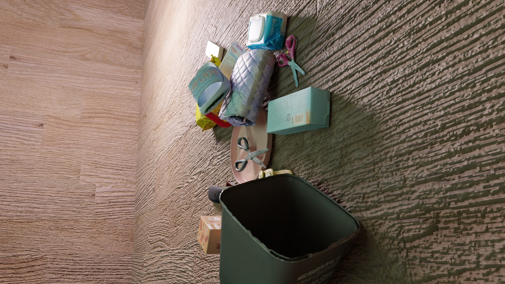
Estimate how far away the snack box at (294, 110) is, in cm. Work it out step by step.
Opposite edges: (267, 117), (330, 104)
Physical size across the line of sight ≈ 13.7 cm
Apparent size = √((330 - 267)² + (117 - 104)²) = 64 px
Focal length ≈ 360 px
Depth = focal length × physical size / apparent size = 360 × 13.7 / 64 = 77.1 cm
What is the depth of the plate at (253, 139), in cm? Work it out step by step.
Opposite edges: (263, 109), (239, 183)
Physical size across the line of sight ≈ 21.4 cm
Apparent size = √((263 - 239)² + (183 - 109)²) = 78 px
Depth = focal length × physical size / apparent size = 360 × 21.4 / 78 = 98.8 cm
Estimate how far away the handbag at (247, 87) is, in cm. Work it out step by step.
Opposite edges: (259, 48), (235, 126)
Physical size across the line of sight ≈ 21.1 cm
Apparent size = √((259 - 235)² + (126 - 48)²) = 82 px
Depth = focal length × physical size / apparent size = 360 × 21.1 / 82 = 92.6 cm
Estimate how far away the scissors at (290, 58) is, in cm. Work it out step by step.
Opposite edges: (285, 40), (298, 86)
Physical size across the line of sight ≈ 11.1 cm
Apparent size = √((298 - 285)² + (86 - 40)²) = 48 px
Depth = focal length × physical size / apparent size = 360 × 11.1 / 48 = 83.2 cm
